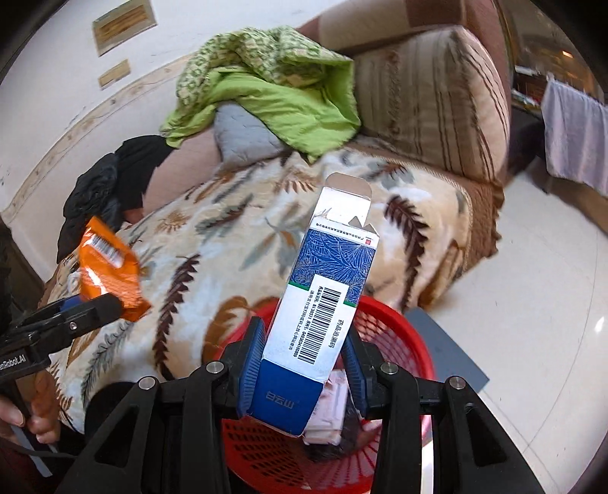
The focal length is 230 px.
Operator: the spot at x=458, y=219 further from lens than the spot at x=363, y=307
Reply YES or NO.
Robot: YES
Operator: the green quilt located at x=274, y=87 further from lens than the spot at x=205, y=379
Reply YES or NO.
Robot: YES
Operator: the spot at x=256, y=265 further from lens than the leaf-patterned blanket located at x=228, y=243
Reply YES or NO.
Robot: NO
